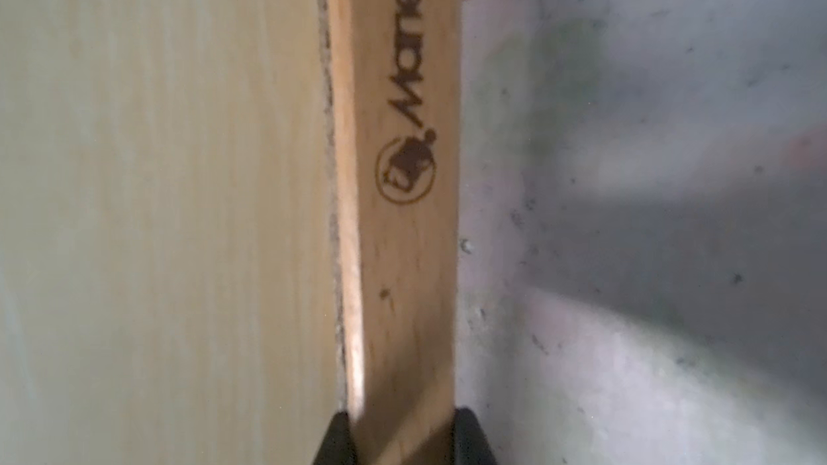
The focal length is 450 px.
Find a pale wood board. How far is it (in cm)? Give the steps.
Location: (406, 310)
Edges: (336, 159), (457, 159)
Apparent size = 457 - 336 = 121 px
Actual size ~ 2.0 cm
Depth = focal length * actual size / apparent size = 450 * 2.0 / 121 = 7.4 cm
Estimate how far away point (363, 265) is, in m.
0.072
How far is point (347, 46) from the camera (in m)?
0.065
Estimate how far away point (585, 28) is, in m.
0.100
